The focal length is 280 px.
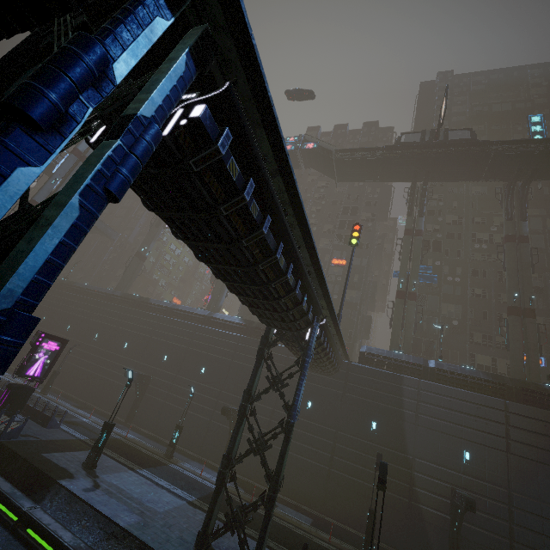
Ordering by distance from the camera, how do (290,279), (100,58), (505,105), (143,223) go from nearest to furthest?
(100,58), (290,279), (505,105), (143,223)

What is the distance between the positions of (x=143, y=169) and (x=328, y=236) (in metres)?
43.7

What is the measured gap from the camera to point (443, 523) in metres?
19.2

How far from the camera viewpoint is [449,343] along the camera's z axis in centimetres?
3434

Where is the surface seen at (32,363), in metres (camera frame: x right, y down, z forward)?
(-17.85, 6.54, 20.22)

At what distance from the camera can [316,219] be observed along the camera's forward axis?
48312mm

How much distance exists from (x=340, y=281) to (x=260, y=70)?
124 ft

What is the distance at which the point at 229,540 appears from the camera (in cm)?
1354

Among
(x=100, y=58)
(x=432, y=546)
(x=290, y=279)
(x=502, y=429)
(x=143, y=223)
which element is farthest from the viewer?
(x=143, y=223)

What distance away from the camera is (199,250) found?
8984 mm

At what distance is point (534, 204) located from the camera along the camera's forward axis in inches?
1604

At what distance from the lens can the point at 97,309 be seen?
39375 millimetres

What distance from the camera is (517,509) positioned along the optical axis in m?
18.7

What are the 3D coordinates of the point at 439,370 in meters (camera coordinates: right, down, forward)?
(14.51, 8.45, 24.25)

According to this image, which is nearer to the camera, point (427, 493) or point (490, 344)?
point (427, 493)

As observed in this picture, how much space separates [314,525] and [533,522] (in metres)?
14.3

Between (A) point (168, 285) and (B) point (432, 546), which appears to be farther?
(A) point (168, 285)

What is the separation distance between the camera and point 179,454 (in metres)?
24.5

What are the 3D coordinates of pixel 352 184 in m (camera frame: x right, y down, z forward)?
(14.04, -16.37, 49.66)

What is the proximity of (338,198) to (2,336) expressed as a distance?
52472 millimetres

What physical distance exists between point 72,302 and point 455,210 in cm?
6013

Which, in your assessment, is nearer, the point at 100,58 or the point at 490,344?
the point at 100,58

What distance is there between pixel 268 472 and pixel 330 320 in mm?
8656
